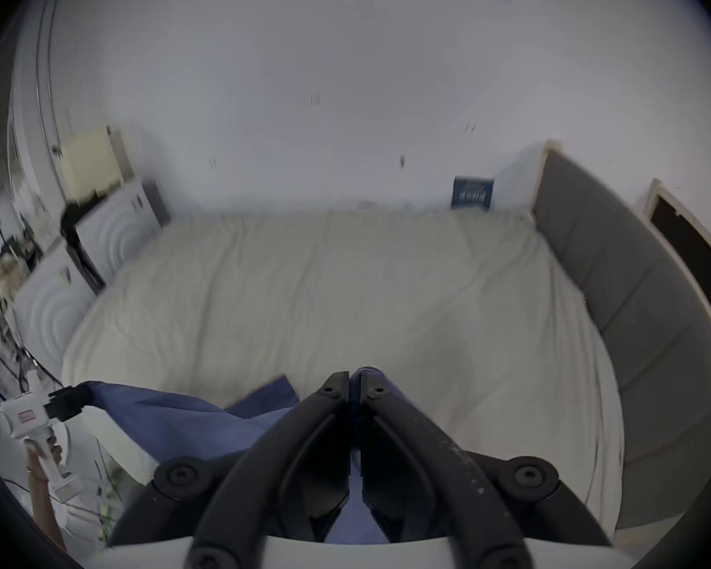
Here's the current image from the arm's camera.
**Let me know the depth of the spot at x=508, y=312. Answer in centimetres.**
51.3 centimetres or so.

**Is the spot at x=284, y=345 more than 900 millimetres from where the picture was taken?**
no

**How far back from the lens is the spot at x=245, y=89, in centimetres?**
Roughly 75.7 centimetres.

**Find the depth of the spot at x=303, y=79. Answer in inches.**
Roughly 28.1 inches from the viewpoint.

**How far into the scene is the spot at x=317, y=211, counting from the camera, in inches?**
That's 40.8 inches.

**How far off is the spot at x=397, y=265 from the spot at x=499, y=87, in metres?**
About 0.777 metres, straight-line.

